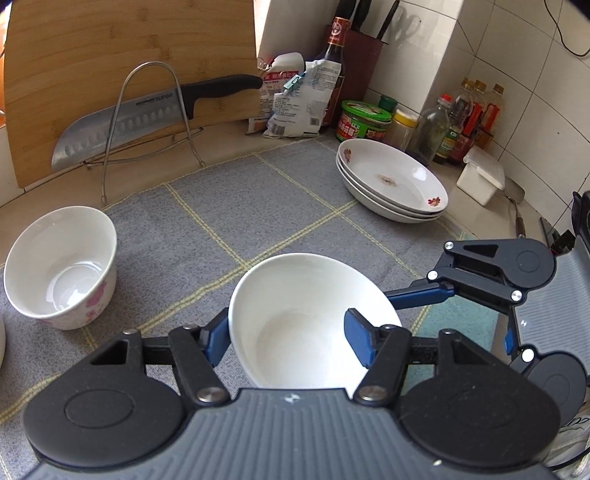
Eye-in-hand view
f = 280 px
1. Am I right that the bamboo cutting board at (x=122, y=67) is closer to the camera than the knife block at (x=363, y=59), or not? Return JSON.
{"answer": true}
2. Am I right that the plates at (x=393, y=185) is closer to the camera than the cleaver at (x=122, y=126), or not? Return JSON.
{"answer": false}
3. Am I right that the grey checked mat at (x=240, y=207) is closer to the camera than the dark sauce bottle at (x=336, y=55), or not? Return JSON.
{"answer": true}
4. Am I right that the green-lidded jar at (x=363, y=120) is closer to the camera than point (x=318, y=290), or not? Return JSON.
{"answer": false}
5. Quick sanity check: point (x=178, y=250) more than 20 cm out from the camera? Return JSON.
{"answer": true}
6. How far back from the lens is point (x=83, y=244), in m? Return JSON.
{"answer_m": 0.193}
